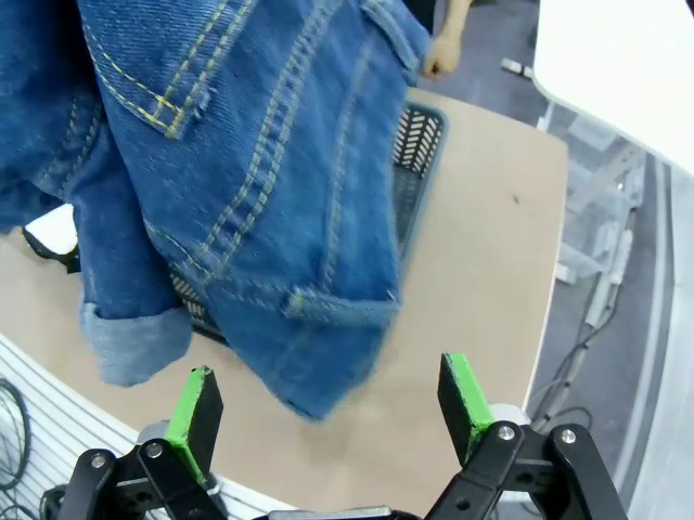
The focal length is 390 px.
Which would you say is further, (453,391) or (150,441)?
(453,391)

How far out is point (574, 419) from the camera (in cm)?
121.1

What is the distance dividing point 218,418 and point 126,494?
0.160ft

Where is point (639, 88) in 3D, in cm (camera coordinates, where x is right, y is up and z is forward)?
(60.4, 37.4, 58.9)

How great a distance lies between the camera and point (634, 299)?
1332mm

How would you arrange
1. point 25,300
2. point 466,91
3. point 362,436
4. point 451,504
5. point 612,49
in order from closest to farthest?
point 451,504 < point 362,436 < point 25,300 < point 612,49 < point 466,91

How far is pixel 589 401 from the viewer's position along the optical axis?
48.36 inches

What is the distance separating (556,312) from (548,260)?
1037 mm

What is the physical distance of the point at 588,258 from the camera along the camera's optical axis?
127.5cm

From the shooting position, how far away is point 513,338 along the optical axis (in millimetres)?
443

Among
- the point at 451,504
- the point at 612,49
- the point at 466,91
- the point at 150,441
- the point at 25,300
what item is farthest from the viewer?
the point at 466,91

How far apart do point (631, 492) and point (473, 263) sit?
1377 mm

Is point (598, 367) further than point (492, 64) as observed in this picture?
No

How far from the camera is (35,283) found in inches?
18.92

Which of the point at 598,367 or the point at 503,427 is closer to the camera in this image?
the point at 503,427

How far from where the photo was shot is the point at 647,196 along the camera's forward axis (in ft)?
4.82

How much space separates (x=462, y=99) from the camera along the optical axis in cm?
163.2

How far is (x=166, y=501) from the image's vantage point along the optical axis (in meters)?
0.07

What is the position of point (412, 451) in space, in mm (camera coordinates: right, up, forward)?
(75, -205, 409)

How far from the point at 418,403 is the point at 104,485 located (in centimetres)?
39.2

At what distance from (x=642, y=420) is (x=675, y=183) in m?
1.14

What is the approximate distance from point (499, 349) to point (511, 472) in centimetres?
38.2

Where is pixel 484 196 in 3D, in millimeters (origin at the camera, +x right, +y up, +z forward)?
(184, 97, 499)
